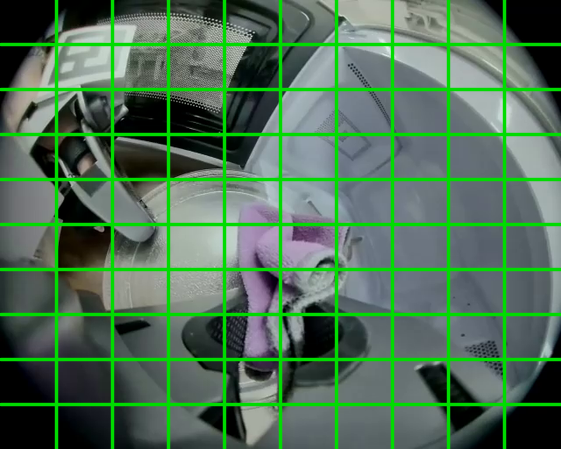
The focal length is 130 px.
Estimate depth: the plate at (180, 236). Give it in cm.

Looks like 11.1 cm.

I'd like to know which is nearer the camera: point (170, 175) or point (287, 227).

Point (287, 227), it seems.

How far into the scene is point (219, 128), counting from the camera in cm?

Its depth is about 15.3 cm.

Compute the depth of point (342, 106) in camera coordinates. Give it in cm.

It's roughly 14.7 cm from the lens.

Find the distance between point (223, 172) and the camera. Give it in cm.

14.3 cm, roughly.

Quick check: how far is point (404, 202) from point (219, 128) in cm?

Straight line: 36.9 cm.

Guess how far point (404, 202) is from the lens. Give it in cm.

Maybe 22.3 cm.

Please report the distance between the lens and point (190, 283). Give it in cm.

The camera is 10.3 cm from point (190, 283).

